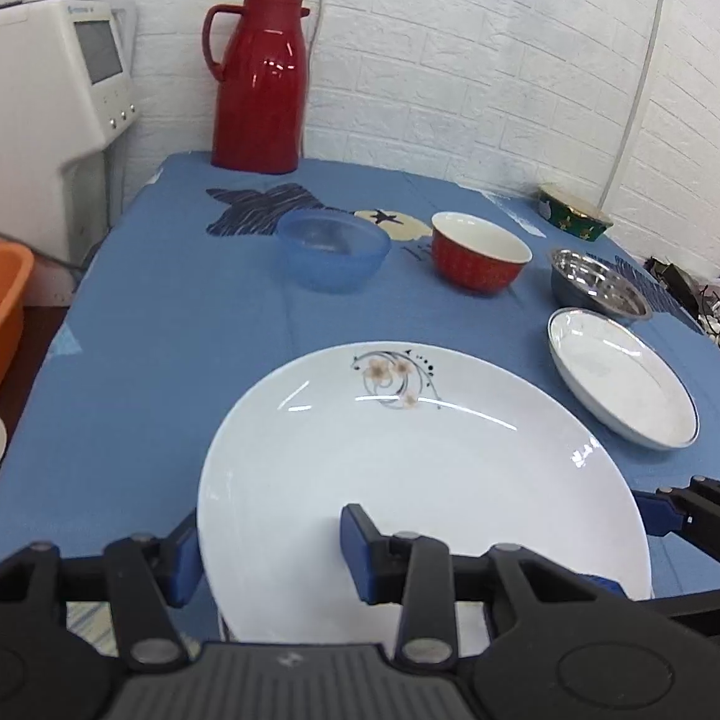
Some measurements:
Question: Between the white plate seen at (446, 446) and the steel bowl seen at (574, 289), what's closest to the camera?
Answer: It's the white plate.

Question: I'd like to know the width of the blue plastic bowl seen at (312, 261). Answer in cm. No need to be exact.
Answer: The blue plastic bowl seen at (312, 261): about 9 centimetres.

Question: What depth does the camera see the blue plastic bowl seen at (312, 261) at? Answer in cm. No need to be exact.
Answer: Maybe 36 centimetres.

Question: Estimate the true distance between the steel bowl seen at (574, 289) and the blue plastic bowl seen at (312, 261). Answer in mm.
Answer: Close to 278 millimetres.

